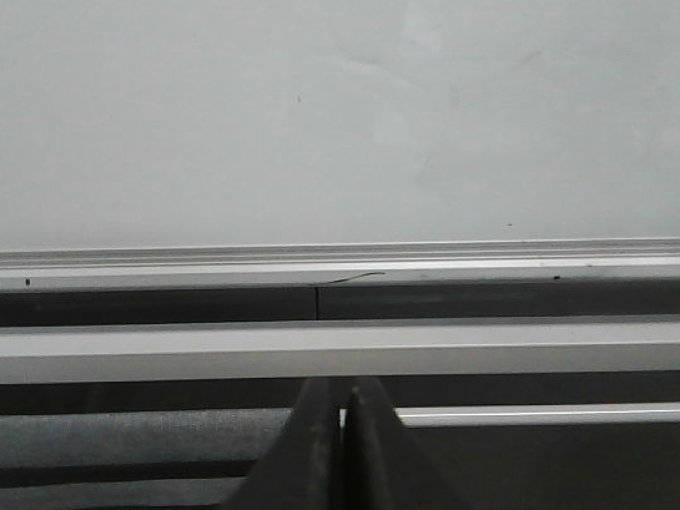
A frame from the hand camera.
(1) Distance, the surface at (553,236) to the surface at (654,151)?
Solution: 49 mm
(2) Compared to the surface at (554,92), how much farther from the lens is the surface at (8,264)?
Solution: 49 mm
(3) What's the camera depth reading for the surface at (452,237)?
Solution: 255 mm
(4) Measure how far the surface at (8,264) and the surface at (260,475) are from each other.
Solution: 230 mm
(5) Has the surface at (654,151) got more than 100 mm of space between it and the camera? Reply YES or NO.
Solution: YES
(6) Find the distance between the surface at (625,109) and the camera.
Solution: 221 mm
